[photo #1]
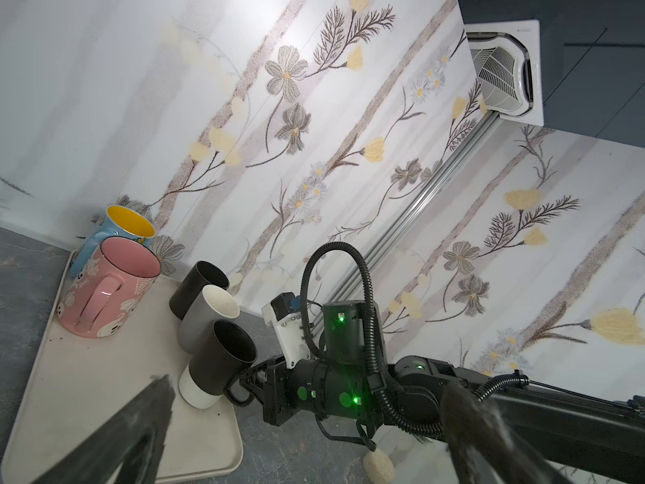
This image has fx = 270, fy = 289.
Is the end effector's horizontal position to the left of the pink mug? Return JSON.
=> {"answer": false}
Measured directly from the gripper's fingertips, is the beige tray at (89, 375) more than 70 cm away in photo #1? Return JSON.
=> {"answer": false}
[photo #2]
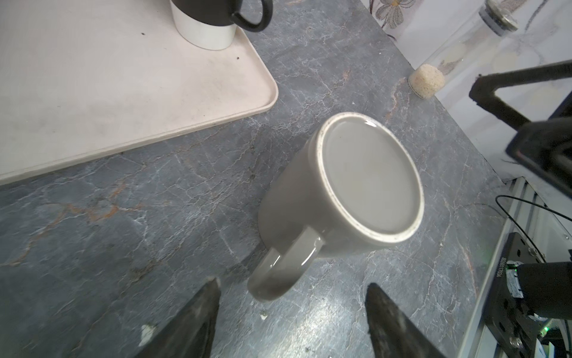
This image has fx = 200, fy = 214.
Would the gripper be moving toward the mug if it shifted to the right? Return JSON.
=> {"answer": false}
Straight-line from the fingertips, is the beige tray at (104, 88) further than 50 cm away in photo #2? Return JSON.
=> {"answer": false}
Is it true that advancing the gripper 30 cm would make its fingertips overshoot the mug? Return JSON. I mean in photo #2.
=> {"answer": true}
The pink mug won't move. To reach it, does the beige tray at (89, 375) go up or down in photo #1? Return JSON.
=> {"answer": "up"}
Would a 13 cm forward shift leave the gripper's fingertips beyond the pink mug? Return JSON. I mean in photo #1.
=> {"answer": false}
